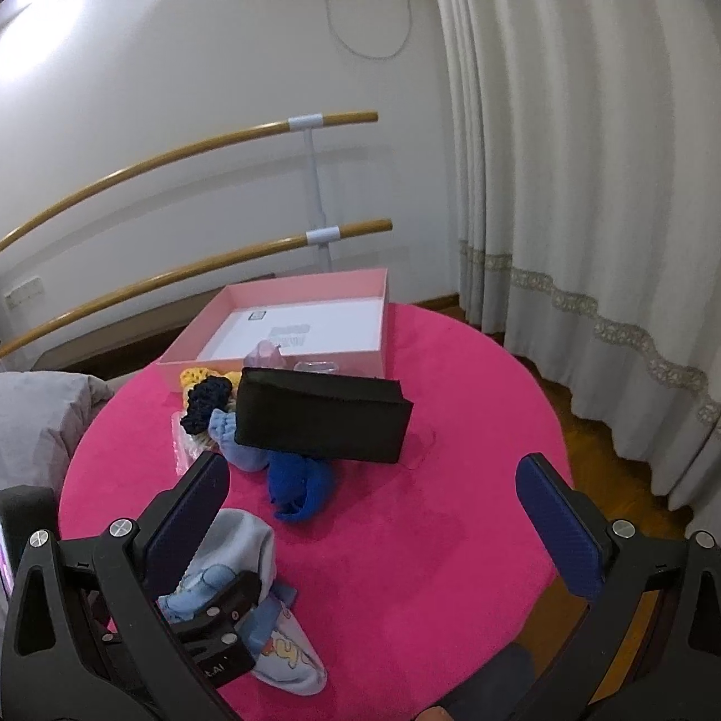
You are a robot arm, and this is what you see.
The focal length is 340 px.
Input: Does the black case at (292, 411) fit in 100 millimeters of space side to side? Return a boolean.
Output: true
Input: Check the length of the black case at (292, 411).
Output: 131 millimeters
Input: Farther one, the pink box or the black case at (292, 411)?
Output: the pink box
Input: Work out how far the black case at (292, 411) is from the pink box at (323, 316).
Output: 289 millimeters
